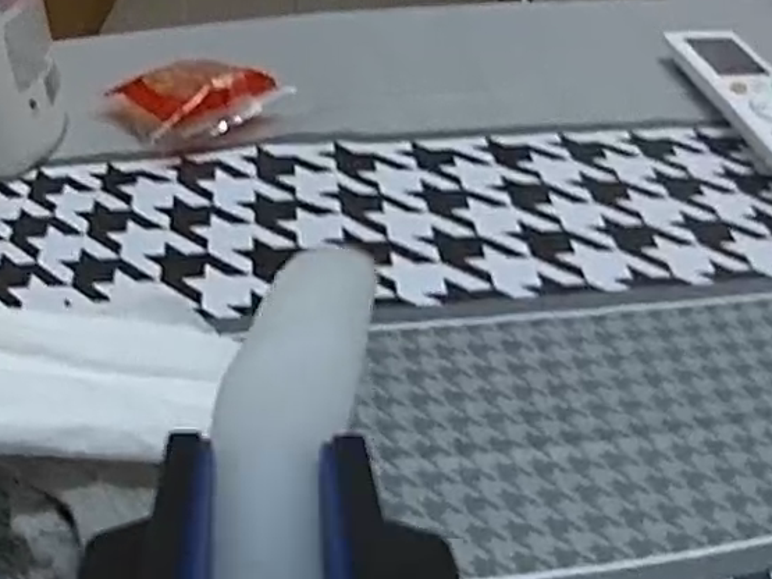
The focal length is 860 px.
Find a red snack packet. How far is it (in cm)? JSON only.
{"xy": [196, 99], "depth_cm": 39.8}
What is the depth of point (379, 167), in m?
0.38
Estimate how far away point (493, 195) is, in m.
0.35
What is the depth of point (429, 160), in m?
0.38
